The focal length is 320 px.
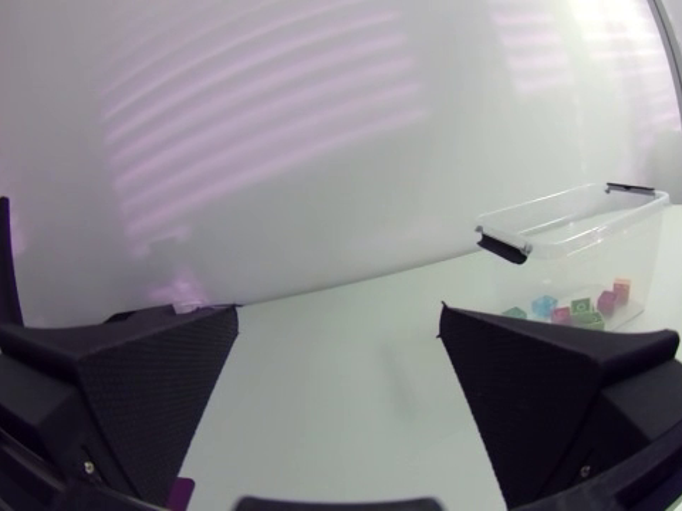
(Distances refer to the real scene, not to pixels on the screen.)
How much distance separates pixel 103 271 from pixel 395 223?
0.910 m

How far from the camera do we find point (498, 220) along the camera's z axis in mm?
430

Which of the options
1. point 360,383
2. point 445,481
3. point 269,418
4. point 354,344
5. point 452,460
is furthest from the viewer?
point 354,344

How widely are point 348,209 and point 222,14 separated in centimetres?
63.6

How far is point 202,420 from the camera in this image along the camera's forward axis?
40.2 centimetres

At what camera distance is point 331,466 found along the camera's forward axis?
29.6cm

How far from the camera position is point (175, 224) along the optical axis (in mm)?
791

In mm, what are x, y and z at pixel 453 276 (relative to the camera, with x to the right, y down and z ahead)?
(253, 49, 691)

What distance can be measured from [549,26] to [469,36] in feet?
1.005

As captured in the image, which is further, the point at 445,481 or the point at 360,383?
the point at 360,383

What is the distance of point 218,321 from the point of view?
0.089 meters

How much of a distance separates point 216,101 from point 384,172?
18.30 inches

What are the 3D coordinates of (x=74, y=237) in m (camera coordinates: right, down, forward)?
(-0.884, -0.039, 0.800)

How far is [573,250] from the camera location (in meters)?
0.259

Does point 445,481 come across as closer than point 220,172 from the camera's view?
Yes

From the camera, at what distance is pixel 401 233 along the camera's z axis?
0.796 metres

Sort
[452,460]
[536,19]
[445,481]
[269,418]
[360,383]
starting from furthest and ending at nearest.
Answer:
[536,19] → [360,383] → [269,418] → [452,460] → [445,481]

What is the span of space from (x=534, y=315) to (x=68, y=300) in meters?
1.368

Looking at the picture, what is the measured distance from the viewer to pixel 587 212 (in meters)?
0.432

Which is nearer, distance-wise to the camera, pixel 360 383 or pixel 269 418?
pixel 269 418

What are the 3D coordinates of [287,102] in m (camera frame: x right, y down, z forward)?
(-0.130, -0.369, 0.712)

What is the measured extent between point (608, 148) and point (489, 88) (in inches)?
19.08

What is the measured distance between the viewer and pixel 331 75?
694 mm
